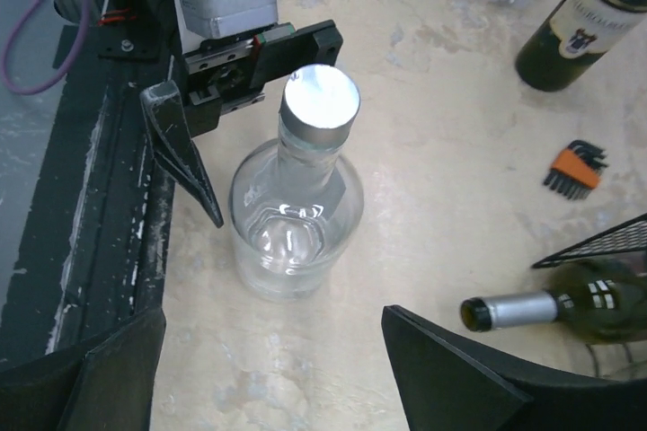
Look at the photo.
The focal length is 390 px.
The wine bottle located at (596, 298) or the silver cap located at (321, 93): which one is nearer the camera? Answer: The silver cap.
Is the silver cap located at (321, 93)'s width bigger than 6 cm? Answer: No.
